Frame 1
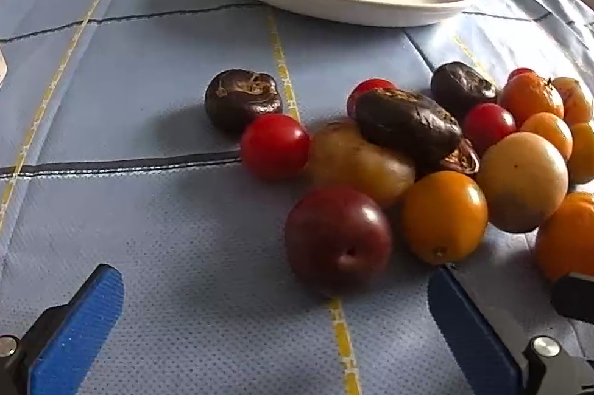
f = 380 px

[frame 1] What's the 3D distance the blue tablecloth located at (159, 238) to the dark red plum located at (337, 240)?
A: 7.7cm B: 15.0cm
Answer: A
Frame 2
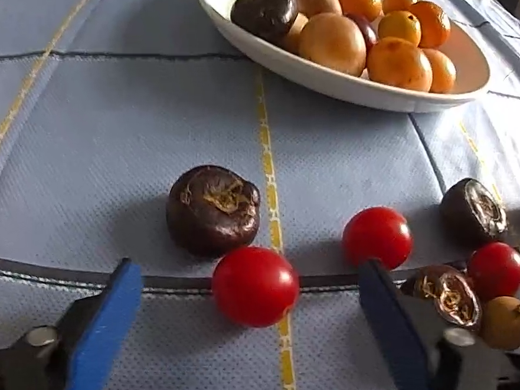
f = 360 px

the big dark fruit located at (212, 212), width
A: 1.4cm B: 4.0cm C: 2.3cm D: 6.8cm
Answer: B
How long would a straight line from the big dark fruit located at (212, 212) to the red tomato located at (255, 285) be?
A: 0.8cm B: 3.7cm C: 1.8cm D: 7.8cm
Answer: B
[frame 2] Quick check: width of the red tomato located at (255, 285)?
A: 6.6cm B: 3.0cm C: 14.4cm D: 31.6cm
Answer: B
